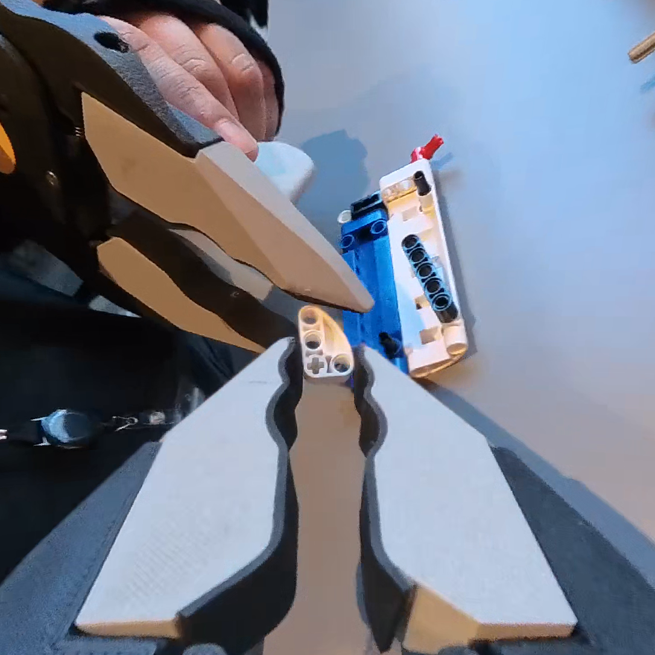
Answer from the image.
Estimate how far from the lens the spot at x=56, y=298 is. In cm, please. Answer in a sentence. The estimated depth of the spot at x=56, y=298 from the camera is 31.5 cm.
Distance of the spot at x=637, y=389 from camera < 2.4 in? No.
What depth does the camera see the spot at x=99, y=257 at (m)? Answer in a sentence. The spot at x=99, y=257 sits 0.193 m from the camera.
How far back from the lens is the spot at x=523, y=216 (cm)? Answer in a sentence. The camera sees the spot at x=523, y=216 at a depth of 18.5 cm.
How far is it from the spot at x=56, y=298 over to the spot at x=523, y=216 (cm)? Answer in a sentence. The Euclidean distance from the spot at x=56, y=298 to the spot at x=523, y=216 measures 27.7 cm.
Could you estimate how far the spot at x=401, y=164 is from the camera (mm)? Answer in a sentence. In this image, the depth of the spot at x=401, y=164 is roughly 251 mm.
